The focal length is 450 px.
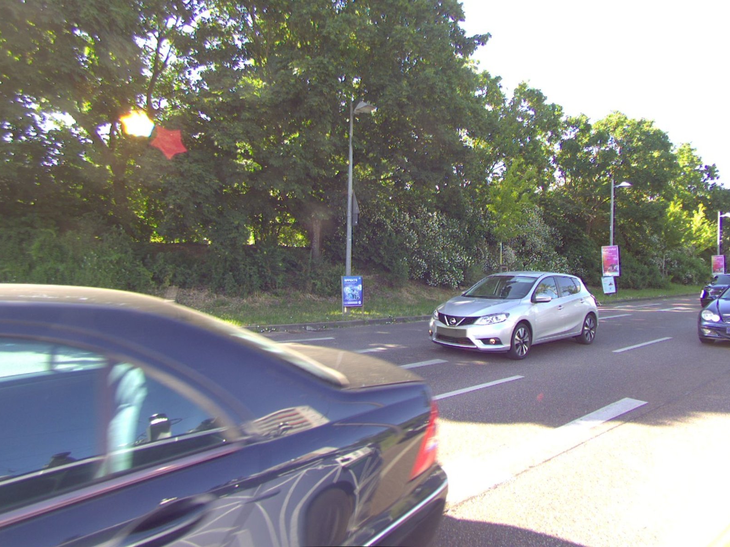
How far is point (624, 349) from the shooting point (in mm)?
8795

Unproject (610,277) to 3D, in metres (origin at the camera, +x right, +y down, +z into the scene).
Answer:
(13.41, 0.22, 24.98)

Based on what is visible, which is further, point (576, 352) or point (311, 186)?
point (311, 186)

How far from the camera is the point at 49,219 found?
44.9 feet

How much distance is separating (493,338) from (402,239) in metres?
13.1

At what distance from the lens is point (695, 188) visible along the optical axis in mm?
52360

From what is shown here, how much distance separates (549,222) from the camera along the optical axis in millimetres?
30461

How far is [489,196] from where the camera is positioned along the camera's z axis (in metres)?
26.2

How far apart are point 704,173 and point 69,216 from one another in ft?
182

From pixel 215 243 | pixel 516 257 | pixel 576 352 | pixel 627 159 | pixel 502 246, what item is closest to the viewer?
pixel 576 352

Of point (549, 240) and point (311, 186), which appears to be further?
point (549, 240)

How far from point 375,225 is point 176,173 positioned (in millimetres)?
9741

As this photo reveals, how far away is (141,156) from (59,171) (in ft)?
19.2

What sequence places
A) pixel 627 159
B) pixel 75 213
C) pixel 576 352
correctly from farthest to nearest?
pixel 627 159, pixel 75 213, pixel 576 352

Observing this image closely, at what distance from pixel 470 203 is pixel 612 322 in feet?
39.6

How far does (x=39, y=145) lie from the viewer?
47.7 feet

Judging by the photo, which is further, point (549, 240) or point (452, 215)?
point (549, 240)

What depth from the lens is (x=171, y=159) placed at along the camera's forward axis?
1167 centimetres

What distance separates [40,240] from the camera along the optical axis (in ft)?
39.9

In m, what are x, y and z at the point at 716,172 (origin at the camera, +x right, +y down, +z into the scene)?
(37.47, -10.40, 48.70)

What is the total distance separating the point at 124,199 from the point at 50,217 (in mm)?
2946

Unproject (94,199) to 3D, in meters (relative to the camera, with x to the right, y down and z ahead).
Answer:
(-9.25, -2.43, 15.29)

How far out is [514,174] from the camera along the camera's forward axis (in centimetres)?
2478
